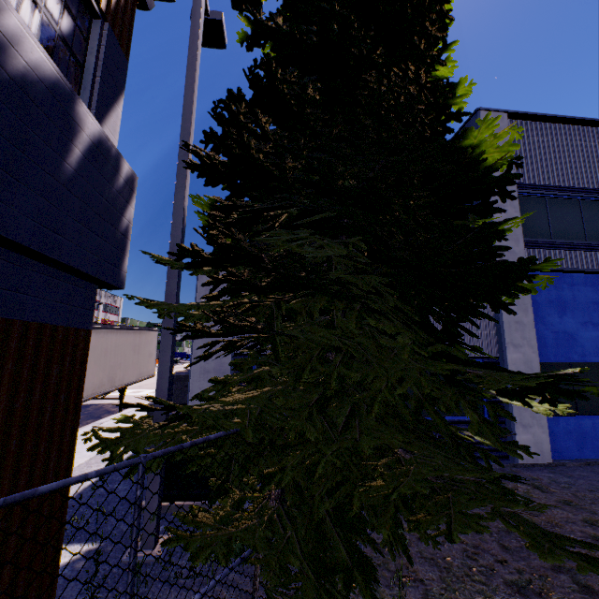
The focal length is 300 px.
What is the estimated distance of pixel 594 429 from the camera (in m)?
7.96

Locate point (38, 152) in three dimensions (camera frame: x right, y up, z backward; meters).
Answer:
(-1.95, 1.10, -2.24)

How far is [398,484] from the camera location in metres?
1.98

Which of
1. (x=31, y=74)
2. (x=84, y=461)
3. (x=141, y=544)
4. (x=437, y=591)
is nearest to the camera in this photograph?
(x=31, y=74)

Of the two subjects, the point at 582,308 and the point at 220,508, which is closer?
the point at 220,508

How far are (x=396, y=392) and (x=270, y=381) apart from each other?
186 centimetres

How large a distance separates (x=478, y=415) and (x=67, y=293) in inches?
177

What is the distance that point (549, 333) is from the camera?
8.32 metres

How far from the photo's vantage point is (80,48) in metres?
3.19

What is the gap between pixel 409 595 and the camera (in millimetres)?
3533

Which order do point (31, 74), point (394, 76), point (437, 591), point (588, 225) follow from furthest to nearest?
point (588, 225) → point (394, 76) → point (437, 591) → point (31, 74)

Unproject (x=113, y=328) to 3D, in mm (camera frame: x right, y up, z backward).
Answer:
(-7890, -1252, -12719)

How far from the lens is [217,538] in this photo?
1931mm

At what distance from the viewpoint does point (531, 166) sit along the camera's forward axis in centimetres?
927

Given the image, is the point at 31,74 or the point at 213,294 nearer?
the point at 31,74

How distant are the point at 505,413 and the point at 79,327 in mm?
4736

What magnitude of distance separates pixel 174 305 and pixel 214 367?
366 centimetres

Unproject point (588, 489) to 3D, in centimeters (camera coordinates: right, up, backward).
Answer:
(598, -393, -621)

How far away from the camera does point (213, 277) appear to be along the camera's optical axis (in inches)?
99.0

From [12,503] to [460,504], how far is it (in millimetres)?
2615

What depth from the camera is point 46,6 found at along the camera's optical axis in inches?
106

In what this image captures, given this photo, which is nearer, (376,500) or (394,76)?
(376,500)

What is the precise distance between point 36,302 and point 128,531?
13.3 ft
